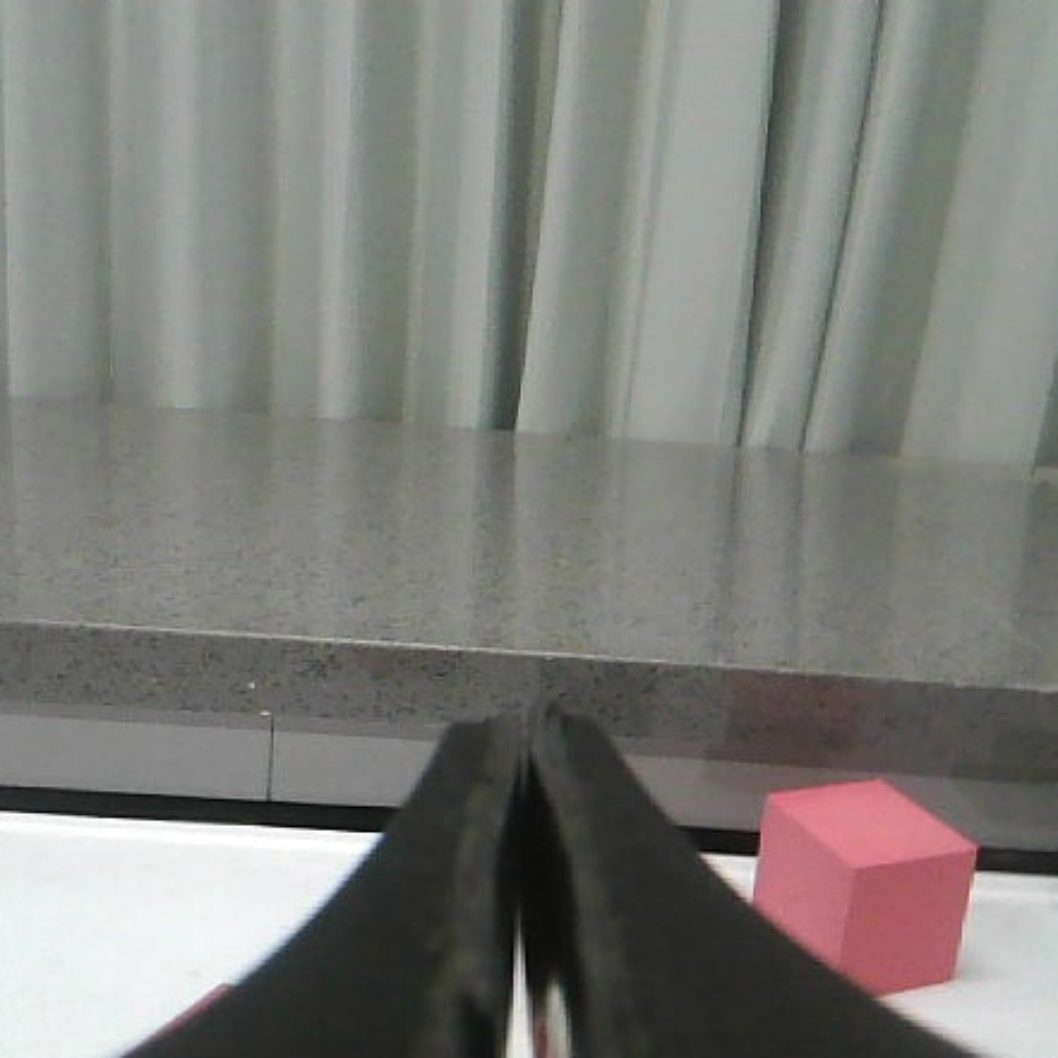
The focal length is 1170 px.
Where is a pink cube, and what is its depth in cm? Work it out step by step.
Position in the image: (864, 876)
Endpoints: (759, 865), (964, 902)
Size in pixels = √((964 - 759)² + (902 - 865)²) = 208 px
True size ≈ 8.1 cm
Depth = focal length · true size / size in pixels = 1170 · 8.1 / 208 = 45.6 cm
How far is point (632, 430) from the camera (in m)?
1.192
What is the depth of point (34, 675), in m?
0.546
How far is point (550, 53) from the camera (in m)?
1.112
